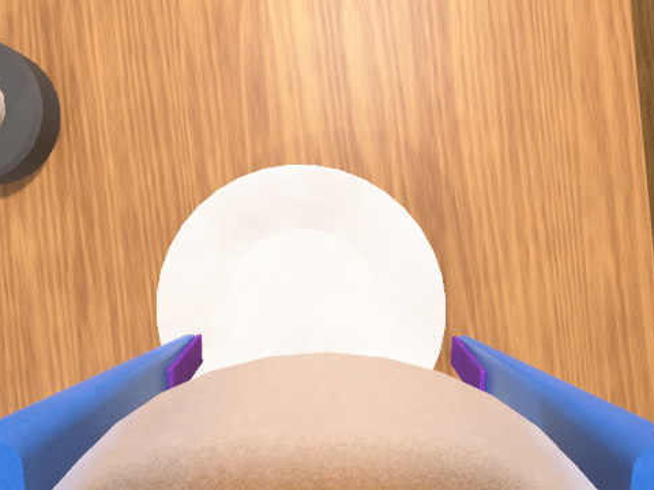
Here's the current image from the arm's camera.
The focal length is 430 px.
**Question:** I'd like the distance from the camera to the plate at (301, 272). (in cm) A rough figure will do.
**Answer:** About 27 cm

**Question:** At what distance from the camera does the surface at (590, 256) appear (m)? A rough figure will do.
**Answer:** About 0.27 m

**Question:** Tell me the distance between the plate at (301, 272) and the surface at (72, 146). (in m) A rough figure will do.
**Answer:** About 0.17 m

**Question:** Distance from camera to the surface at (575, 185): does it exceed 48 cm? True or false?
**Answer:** False

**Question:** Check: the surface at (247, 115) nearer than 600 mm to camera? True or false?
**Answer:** True

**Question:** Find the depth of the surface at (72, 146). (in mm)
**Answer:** About 280 mm

